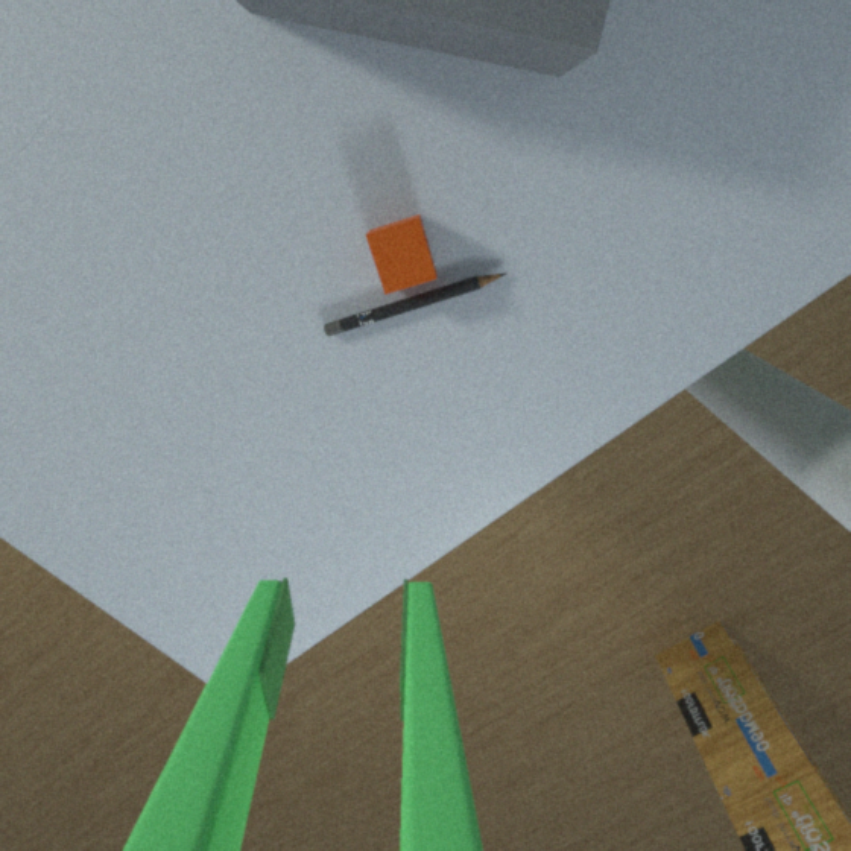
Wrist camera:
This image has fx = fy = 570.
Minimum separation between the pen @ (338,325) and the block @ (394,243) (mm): 10
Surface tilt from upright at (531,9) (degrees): 90
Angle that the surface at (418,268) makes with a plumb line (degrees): 90
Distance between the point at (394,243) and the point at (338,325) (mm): 70
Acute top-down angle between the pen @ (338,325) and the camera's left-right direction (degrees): 18
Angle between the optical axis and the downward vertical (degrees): 25
